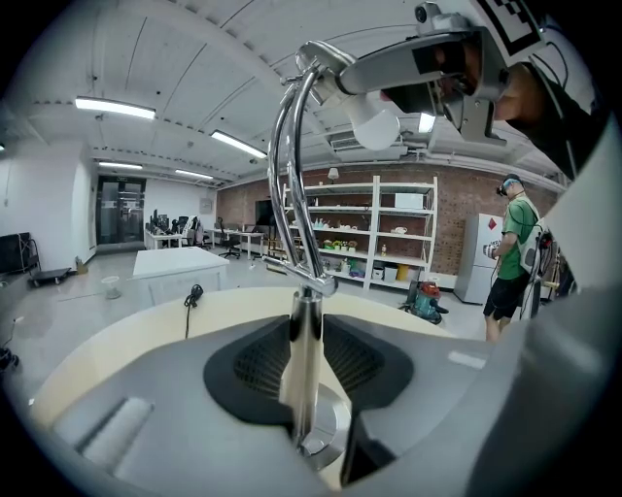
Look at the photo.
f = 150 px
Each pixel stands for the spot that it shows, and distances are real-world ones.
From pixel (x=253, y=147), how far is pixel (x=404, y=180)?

Around 10.4 ft

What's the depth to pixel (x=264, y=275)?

Around 9.7 ft

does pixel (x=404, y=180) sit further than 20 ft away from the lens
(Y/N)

N

